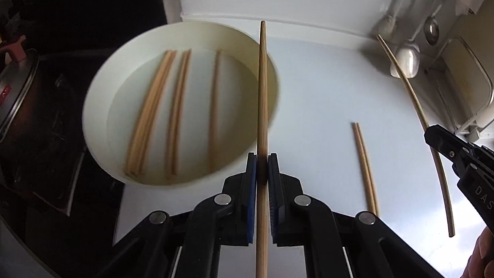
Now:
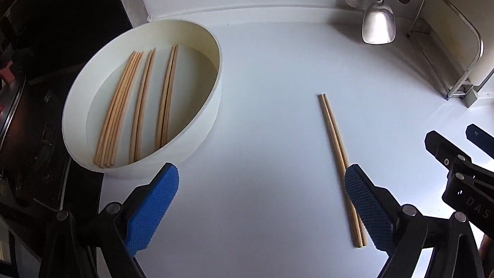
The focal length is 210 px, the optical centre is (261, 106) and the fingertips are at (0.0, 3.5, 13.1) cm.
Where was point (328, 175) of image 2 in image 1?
[358, 200]
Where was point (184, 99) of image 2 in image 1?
[230, 112]
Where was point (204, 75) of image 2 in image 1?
[247, 89]
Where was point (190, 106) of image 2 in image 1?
[237, 120]
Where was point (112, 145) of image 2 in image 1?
[142, 151]
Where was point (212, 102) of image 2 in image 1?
[272, 122]
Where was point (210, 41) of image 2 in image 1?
[259, 55]
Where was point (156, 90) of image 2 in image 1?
[199, 97]
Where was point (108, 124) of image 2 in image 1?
[139, 127]
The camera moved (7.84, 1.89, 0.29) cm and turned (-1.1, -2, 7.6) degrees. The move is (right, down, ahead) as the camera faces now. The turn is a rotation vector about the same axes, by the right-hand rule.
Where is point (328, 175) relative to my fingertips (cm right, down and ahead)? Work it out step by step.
In image 1: (358, 200)
Lens distortion: too large to triangulate
Depth ≈ 25.6 cm
Right of the camera ≈ 8.8 cm
Down from the camera ≈ 9.0 cm
From the fingertips = (right, down, depth) − fingertips = (8.8, 9.0, 25.6) − (0.0, 3.5, 13.1) = (8.8, 5.5, 12.5) cm
Between the fingers? no
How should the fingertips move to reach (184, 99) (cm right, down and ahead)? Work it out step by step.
In image 1: (230, 112)
Lens distortion: too large to triangulate
Depth ≈ 29.8 cm
Right of the camera ≈ -11.5 cm
Down from the camera ≈ -1.1 cm
From the fingertips = (right, down, depth) − fingertips = (-11.5, -1.1, 29.8) − (0.0, 3.5, 13.1) = (-11.5, -4.6, 16.7) cm
Between the fingers? no
